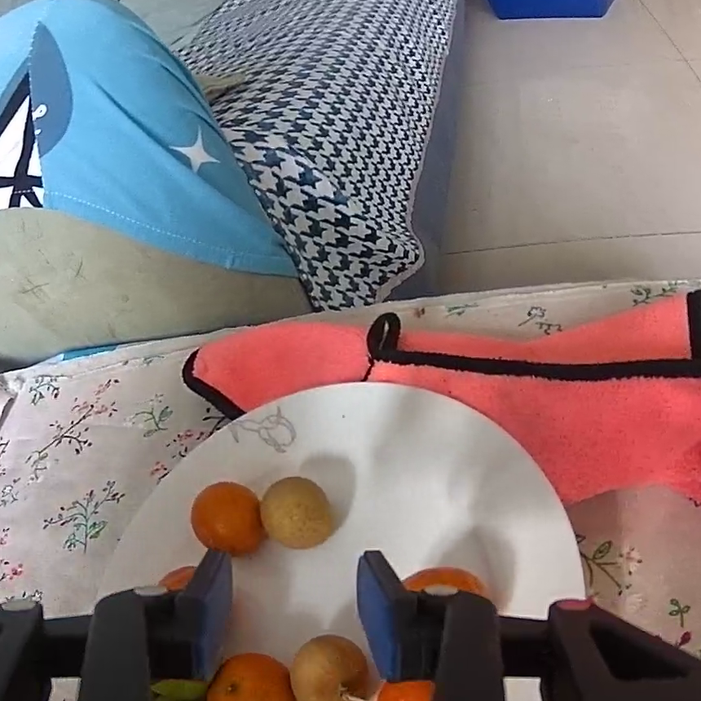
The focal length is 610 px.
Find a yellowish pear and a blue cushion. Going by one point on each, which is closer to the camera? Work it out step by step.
Yellowish pear: pixel (294, 513), depth ≈ 22.5 cm
Blue cushion: pixel (69, 117), depth ≈ 27.8 cm
Comparison: 22.5 < 27.8
Closer to the camera: yellowish pear
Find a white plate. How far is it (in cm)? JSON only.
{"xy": [420, 461], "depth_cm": 22.9}
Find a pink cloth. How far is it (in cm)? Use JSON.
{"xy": [663, 420], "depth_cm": 16.9}
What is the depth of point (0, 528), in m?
0.35
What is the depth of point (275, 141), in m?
0.38
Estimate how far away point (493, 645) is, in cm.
7.7
